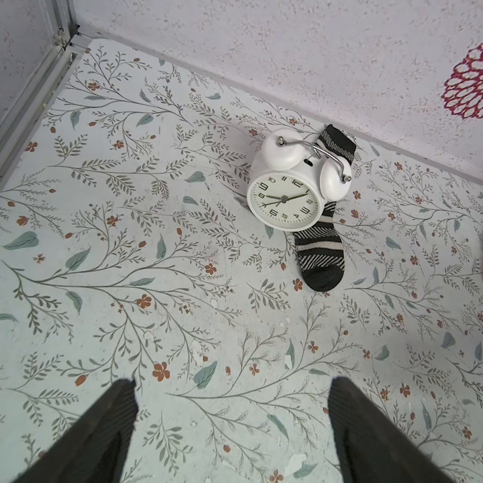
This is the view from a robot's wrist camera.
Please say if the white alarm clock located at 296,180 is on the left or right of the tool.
Right for the white alarm clock located at 296,180.
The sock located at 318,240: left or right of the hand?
I'd say right.
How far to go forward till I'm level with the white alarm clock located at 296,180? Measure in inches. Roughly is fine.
It's 10 inches.
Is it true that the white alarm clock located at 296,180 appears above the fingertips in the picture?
Yes.
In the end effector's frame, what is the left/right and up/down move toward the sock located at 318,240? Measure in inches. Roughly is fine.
It's 5 inches to the right and 4 inches down.
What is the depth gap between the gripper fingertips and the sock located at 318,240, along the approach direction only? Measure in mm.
301 millimeters along the approach axis.
